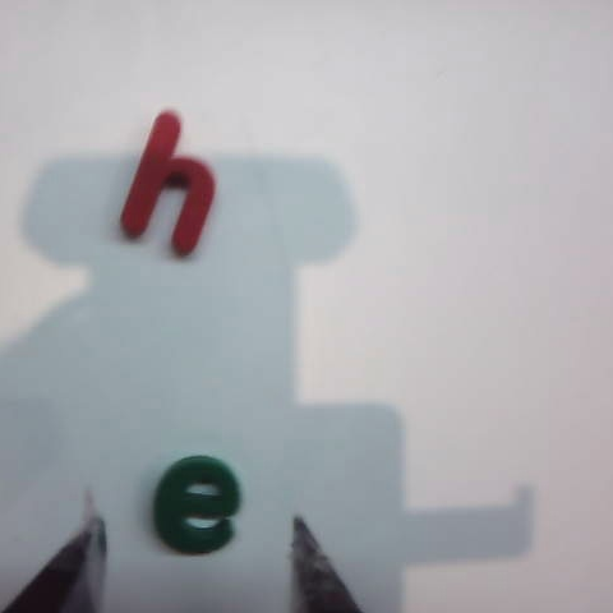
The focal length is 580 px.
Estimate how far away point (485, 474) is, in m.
0.160
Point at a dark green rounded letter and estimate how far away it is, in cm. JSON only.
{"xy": [179, 505], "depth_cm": 14.7}
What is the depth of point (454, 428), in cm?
15.9
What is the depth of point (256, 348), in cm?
15.3
